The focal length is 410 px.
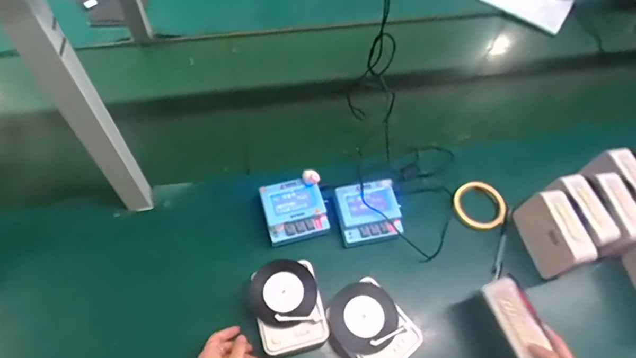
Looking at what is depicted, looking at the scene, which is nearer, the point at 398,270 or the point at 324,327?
the point at 324,327

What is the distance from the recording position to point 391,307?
622 millimetres

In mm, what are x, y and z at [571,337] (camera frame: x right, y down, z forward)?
(460, 288, 747)

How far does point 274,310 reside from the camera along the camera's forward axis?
1.991 feet

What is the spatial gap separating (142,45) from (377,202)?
2.187 ft

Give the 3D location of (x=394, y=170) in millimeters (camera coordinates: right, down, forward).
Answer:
(142, -16, 763)

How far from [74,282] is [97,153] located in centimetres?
32.0

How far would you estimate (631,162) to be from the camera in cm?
71.6

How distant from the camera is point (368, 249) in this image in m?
0.700

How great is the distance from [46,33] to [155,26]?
682 mm

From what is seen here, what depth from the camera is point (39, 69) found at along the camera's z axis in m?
0.444

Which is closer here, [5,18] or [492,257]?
[5,18]

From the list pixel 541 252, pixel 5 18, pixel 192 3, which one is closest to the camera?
pixel 5 18

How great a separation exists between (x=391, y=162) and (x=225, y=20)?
1.831ft

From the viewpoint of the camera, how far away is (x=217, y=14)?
1.000 m

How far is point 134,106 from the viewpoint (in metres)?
0.899

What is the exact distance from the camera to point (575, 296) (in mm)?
731

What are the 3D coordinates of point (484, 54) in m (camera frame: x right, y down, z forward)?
(0.498, -0.371, 1.228)

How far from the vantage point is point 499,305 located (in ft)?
1.926

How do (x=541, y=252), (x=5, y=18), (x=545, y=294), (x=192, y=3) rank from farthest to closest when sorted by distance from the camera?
(x=192, y=3), (x=545, y=294), (x=541, y=252), (x=5, y=18)

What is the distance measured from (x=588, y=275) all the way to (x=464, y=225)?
0.222 meters

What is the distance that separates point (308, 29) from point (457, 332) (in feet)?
2.192

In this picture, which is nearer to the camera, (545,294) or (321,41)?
(545,294)
